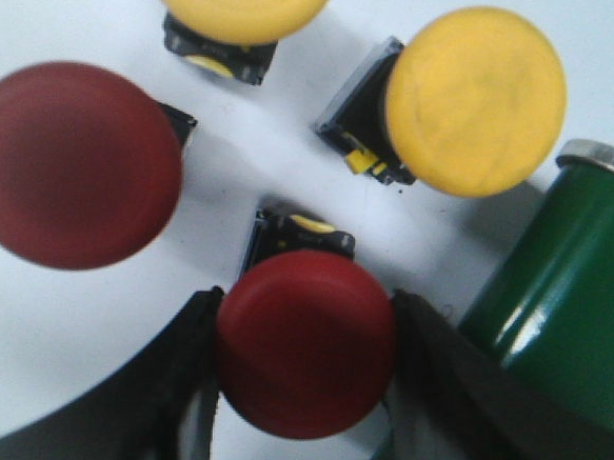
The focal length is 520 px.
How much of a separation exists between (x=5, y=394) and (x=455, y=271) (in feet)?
0.520

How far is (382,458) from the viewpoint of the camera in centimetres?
15.1

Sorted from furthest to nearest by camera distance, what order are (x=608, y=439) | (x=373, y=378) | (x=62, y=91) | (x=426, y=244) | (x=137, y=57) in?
(x=426, y=244)
(x=137, y=57)
(x=373, y=378)
(x=62, y=91)
(x=608, y=439)

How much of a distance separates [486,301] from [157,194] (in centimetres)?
8.3

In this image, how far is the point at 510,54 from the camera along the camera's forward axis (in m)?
0.102

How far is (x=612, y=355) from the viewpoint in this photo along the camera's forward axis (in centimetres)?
12.4

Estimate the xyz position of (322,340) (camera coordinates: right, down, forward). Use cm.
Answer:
(0.3, 2.3, 10.9)

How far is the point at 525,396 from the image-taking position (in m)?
0.080

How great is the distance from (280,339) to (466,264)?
10.5cm

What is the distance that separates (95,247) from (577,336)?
107 mm

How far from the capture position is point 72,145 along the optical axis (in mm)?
92

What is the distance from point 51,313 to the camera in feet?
0.556

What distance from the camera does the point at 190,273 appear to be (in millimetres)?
175

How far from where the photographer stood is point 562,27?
18.2 cm

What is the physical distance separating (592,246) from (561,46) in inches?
3.83

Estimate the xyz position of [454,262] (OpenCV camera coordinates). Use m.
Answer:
(0.054, 0.012, 0.190)

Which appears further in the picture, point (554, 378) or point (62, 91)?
point (554, 378)

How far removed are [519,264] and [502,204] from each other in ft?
0.226

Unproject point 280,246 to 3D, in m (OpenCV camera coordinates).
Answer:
(-0.008, 0.005, 0.148)

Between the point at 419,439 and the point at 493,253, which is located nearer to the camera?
the point at 419,439

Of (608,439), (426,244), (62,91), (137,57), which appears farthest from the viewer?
(426,244)

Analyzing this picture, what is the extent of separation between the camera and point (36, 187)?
0.303 ft
